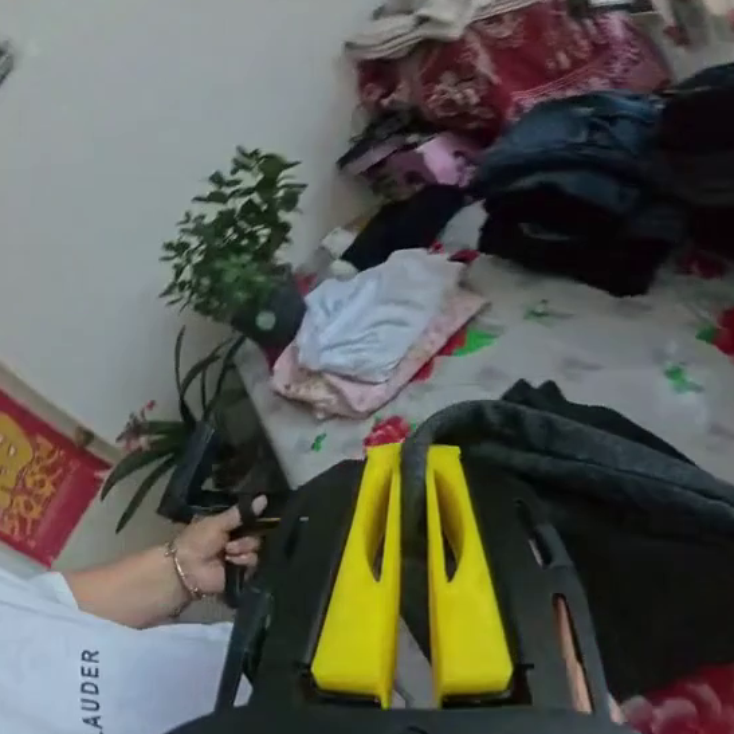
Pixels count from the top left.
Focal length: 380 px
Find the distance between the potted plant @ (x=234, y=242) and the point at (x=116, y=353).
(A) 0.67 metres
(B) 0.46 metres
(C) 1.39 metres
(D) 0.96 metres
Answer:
A
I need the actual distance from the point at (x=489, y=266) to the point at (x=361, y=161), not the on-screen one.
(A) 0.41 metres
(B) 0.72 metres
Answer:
B
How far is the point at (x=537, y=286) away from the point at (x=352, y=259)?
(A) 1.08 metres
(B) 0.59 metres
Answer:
B
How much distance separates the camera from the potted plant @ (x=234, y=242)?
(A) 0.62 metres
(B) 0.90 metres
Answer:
B
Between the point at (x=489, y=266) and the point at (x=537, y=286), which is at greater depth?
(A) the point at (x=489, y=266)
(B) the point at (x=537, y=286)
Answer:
A
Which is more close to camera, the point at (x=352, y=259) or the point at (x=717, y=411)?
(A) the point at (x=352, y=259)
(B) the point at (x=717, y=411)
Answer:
B
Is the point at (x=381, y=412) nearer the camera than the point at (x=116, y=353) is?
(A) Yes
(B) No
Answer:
A
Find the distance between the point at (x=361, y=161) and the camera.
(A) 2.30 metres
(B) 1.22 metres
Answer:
B
